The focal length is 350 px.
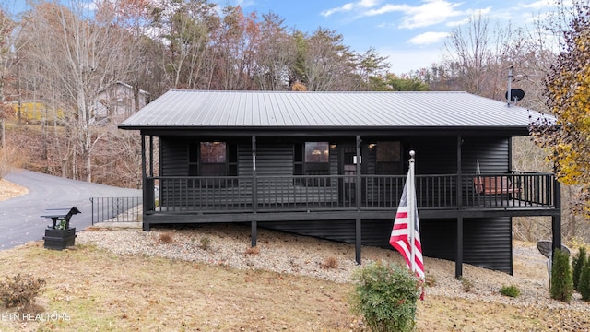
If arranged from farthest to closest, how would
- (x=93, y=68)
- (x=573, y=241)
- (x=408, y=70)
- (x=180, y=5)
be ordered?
(x=408, y=70), (x=180, y=5), (x=93, y=68), (x=573, y=241)

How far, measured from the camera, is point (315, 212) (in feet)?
33.1

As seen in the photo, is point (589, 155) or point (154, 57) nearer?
point (589, 155)

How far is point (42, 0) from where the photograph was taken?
82.3ft

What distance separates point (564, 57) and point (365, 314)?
19.0ft

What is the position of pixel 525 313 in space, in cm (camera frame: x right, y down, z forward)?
(529, 337, 793)

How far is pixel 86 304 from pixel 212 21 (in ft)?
97.8

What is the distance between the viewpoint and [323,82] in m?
31.6

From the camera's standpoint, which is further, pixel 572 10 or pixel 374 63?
pixel 374 63

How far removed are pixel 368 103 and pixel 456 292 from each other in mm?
6863

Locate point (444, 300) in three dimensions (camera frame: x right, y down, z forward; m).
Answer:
(3.58, 3.21, 8.27)

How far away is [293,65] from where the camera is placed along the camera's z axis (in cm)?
3181

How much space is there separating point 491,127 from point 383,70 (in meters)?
26.9

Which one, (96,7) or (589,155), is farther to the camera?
(96,7)

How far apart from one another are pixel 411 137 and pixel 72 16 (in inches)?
947

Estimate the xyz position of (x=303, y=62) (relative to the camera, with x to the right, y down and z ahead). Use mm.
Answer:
(813, -9624, 32125)

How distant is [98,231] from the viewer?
984 cm

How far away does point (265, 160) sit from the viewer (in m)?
11.6

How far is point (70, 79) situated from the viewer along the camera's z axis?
24.7 meters

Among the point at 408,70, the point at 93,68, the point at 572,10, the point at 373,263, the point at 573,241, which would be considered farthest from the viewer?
the point at 408,70

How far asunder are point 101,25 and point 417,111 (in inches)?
936

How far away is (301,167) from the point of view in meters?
11.7

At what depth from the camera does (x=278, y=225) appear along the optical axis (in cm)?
1185
